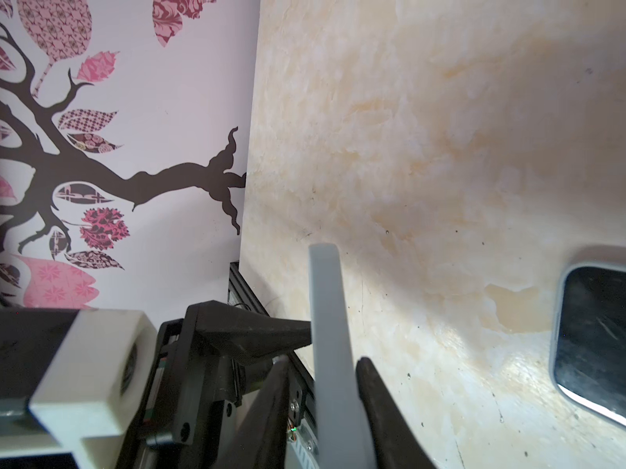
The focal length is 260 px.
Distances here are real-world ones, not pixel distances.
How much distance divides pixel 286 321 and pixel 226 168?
0.56m

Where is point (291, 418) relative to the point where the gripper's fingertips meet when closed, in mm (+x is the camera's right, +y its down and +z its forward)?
(-34, 213, 314)

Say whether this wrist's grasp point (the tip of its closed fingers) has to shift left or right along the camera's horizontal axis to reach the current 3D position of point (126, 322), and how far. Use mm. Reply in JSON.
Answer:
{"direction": "left", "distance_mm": 70}

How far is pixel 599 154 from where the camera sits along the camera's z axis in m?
0.13

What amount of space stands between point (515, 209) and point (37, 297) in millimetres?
779

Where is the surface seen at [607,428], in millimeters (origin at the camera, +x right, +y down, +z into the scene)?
(156, 96, 139)

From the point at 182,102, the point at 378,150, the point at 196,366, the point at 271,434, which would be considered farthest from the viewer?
the point at 182,102

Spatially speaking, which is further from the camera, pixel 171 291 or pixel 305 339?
pixel 171 291

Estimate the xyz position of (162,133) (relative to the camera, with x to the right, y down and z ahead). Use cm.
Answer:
(-31.9, -20.4, 56.2)

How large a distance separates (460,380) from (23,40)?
0.74m

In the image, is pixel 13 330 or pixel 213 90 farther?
pixel 213 90

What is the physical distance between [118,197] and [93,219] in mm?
61

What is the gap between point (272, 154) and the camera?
484 mm

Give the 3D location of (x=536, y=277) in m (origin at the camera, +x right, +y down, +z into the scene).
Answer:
(0.139, 0.025, 0.160)

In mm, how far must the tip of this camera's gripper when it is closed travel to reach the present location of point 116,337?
72

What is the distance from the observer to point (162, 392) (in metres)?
0.14

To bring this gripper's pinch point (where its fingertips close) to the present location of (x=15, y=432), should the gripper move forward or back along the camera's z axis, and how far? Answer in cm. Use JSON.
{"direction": "back", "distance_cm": 1.8}

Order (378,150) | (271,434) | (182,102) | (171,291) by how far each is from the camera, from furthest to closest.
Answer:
(171,291)
(182,102)
(378,150)
(271,434)

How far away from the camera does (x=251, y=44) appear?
23.35 inches

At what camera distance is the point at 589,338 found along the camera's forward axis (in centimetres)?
13.5

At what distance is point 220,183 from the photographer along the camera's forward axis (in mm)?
653

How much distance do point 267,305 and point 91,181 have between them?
1.358 feet

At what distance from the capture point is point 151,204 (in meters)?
0.59

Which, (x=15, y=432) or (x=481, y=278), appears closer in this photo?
(x=15, y=432)

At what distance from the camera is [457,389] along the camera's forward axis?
0.21m

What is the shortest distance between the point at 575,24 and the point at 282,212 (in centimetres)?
38.1

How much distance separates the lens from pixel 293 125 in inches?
16.30
